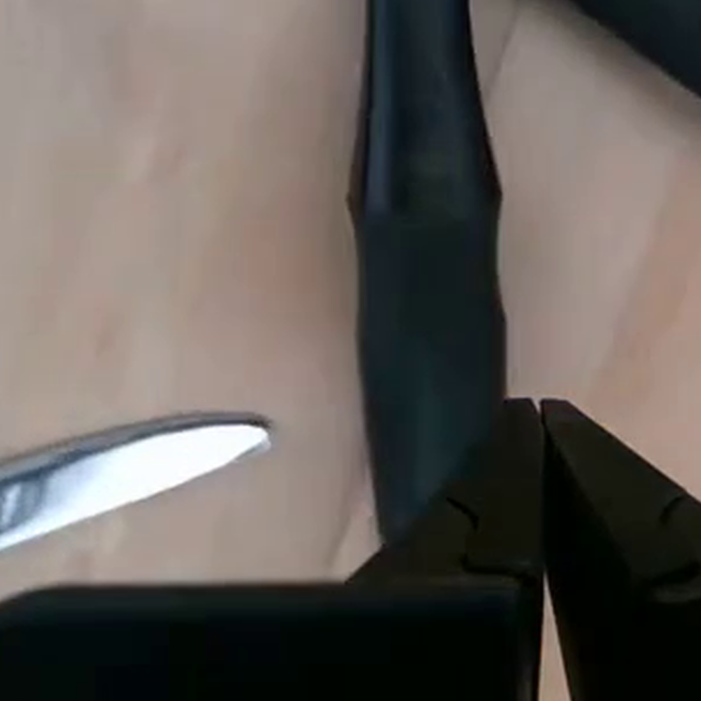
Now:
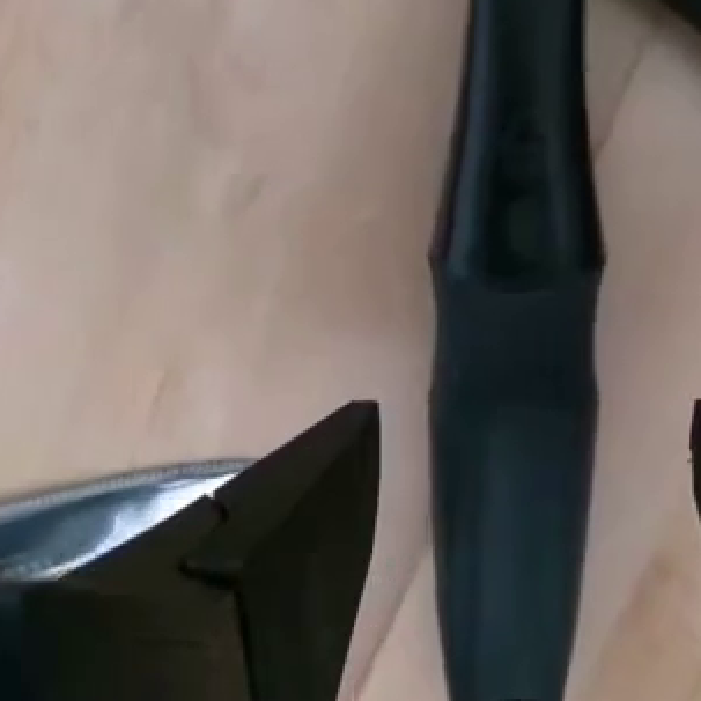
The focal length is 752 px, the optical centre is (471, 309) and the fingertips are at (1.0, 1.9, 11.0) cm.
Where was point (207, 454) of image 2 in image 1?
[149, 415]
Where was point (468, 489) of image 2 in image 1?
[398, 409]
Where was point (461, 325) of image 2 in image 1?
[381, 258]
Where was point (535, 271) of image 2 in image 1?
[442, 204]
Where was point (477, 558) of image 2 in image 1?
[410, 478]
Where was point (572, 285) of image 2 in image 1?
[476, 212]
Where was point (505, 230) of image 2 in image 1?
[415, 168]
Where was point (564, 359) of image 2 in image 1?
[473, 280]
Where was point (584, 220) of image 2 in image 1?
[481, 155]
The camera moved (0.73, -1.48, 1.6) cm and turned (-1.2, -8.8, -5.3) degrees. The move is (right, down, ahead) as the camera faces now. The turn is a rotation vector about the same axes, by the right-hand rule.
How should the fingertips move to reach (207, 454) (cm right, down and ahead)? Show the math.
In image 1: (149, 415)
Lens distortion: small
Corrected for the turn = (149, 415) rotated by (1.2, 8.8, 5.3) degrees = (272, 371)
Parallax in y = 371 - 454 = -83 px
Pixels from centre = 371 - 309 = 62 px
Depth = (focal length · move down - pixels from centre · move ahead) / parallax = (752 · (-1.48) - 62 · 1.6) / (-83) = (-1112.96 - 99.2) / (-83) = -1212.16 / (-83) = 14.6 cm
Right of the camera = (x - centre x) · depth / focal length = (207 - 471) · 14.6 / 752 = -5.1 cm
Down from the camera = (y - centre y) · depth / focal length = (454 - 309) · 14.6 / 752 = 2.8 cm
From the fingertips = (right, down, depth) - fingertips = (-5.1, 2.8, 14.6) - (1.0, 1.9, 11.0) = (-6.1, 0.9, 3.6) cm
Between the fingers? no
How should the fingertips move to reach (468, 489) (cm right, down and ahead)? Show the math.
In image 1: (398, 409)
Lens distortion: small
Corrected for the turn = (398, 409) rotated by (1.2, 8.8, 5.3) degrees = (506, 391)
Parallax in y = 391 - 489 = -98 px
Pixels from centre = 391 - 309 = 82 px
Depth = (focal length · move down - pixels from centre · move ahead) / parallax = (752 · (-1.48) - 82 · 1.6) / (-98) = (-1112.96 - 131.2) / (-98) = -1244.16 / (-98) = 12.7 cm
Right of the camera = (x - centre x) · depth / focal length = (468 - 471) · 12.7 / 752 = -0.1 cm
Down from the camera = (y - centre y) · depth / focal length = (489 - 309) · 12.7 / 752 = 3.0 cm
From the fingertips = (right, down, depth) - fingertips = (-0.1, 3.0, 12.7) - (1.0, 1.9, 11.0) = (-1.1, 1.1, 1.7) cm
Between the fingers? maybe
